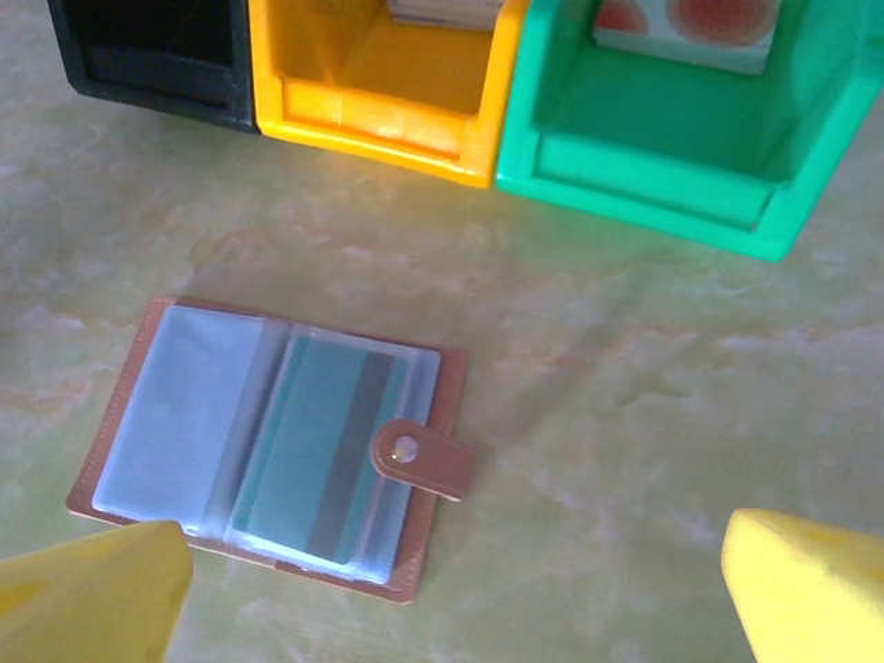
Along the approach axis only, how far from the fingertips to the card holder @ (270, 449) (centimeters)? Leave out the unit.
11.6

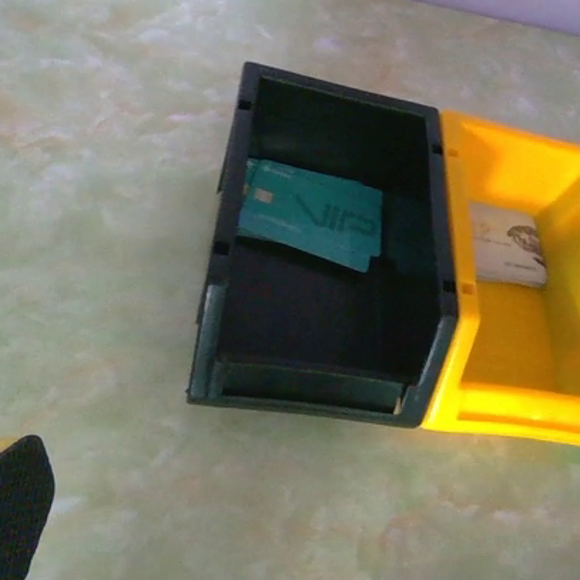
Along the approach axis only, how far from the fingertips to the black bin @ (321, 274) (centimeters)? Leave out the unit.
22.9

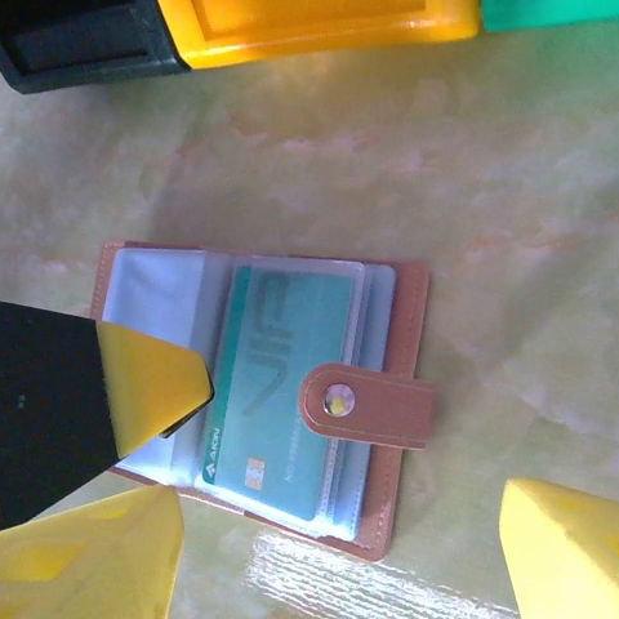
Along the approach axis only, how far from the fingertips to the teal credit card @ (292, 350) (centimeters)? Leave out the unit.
9.4

